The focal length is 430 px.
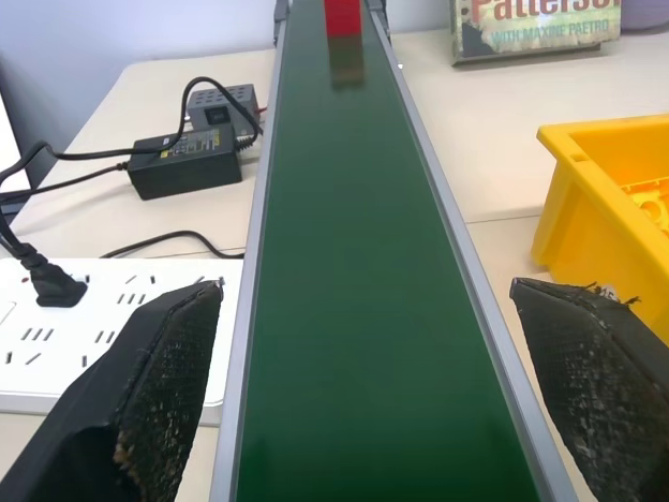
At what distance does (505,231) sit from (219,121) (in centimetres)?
29.1

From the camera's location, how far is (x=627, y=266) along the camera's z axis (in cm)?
17.7

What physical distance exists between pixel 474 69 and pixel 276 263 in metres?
0.419

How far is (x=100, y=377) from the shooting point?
0.063 m

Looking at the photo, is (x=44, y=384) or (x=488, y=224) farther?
(x=488, y=224)

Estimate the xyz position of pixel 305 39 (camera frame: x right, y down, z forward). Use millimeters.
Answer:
(-31, -221, 439)

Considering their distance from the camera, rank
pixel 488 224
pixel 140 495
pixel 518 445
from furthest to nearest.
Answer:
1. pixel 488 224
2. pixel 518 445
3. pixel 140 495

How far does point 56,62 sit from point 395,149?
2.221ft

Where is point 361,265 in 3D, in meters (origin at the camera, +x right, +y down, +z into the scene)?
(0.012, 0.006, 0.185)

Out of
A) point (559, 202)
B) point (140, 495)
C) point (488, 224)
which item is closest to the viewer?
point (140, 495)

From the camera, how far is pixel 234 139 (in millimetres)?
375

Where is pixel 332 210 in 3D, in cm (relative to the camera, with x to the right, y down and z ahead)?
(-0.1, -2.0, 21.7)

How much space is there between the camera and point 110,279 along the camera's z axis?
0.869 feet

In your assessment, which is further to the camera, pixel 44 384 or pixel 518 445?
pixel 44 384

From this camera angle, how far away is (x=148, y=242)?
0.326 m

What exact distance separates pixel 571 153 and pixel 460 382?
0.451 ft

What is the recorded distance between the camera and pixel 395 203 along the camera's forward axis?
0.214 meters

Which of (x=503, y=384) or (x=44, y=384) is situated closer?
(x=503, y=384)

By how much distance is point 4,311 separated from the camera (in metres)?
0.256

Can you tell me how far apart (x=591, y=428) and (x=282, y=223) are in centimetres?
16.6

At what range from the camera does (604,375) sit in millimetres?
69

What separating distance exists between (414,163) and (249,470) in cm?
17.6

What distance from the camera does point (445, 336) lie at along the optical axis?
154mm
